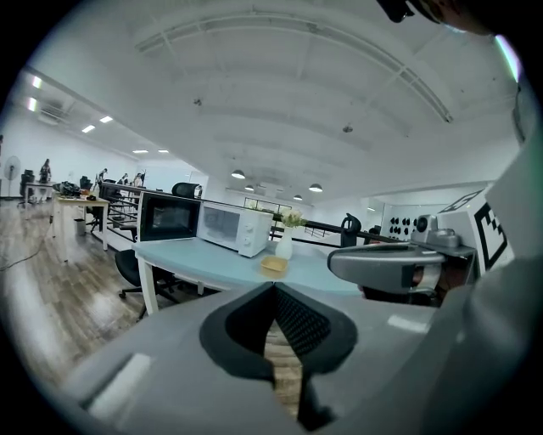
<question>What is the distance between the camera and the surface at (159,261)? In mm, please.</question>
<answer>Approximately 427 mm.</answer>
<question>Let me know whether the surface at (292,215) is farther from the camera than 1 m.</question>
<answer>No.</answer>
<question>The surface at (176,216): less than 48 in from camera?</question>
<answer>Yes.</answer>
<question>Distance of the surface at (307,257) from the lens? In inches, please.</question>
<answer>Approximately 35.5 in.</answer>
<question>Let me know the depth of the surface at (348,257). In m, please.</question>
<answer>Approximately 0.100 m.</answer>
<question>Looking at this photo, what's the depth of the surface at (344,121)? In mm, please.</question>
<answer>Approximately 1984 mm.</answer>
